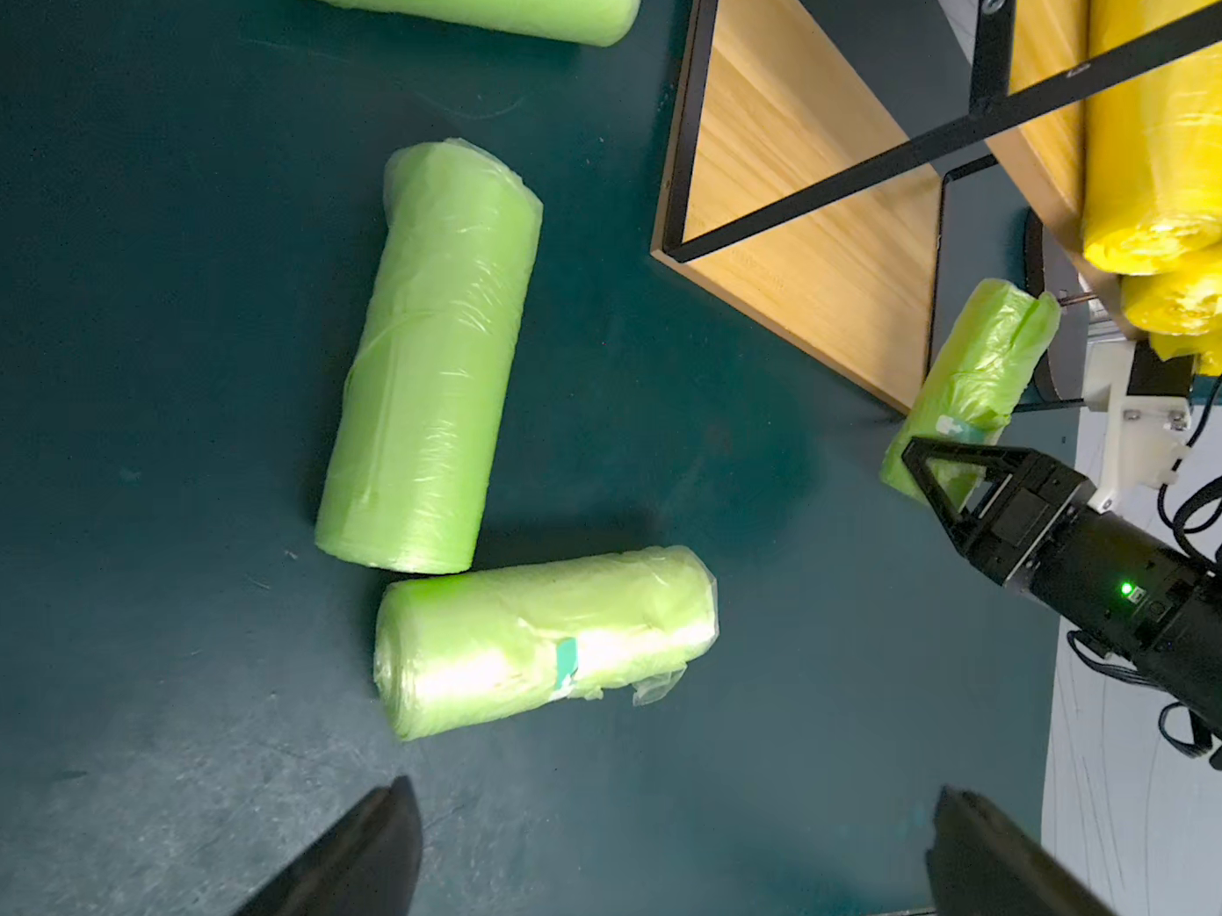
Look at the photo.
Q: If the robot picked up the outermost yellow roll at pixel (1170, 129), would it need to carry it left or right to reach the light green roll at pixel (490, 642)?
A: left
Q: From what you can see on screen, is the outermost yellow roll at pixel (1170, 129) up or down from the light green roll at pixel (490, 642)?
A: up
